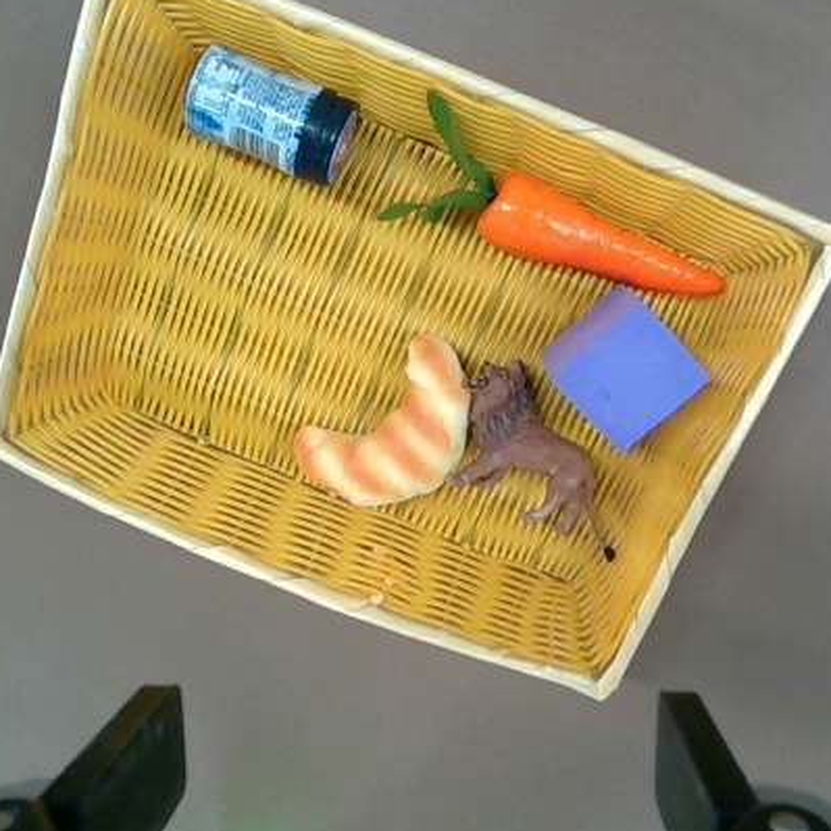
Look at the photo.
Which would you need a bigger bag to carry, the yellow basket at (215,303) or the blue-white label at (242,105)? The yellow basket.
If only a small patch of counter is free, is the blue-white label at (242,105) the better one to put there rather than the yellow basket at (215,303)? Yes.
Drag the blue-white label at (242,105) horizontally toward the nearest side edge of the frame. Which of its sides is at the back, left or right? Right.
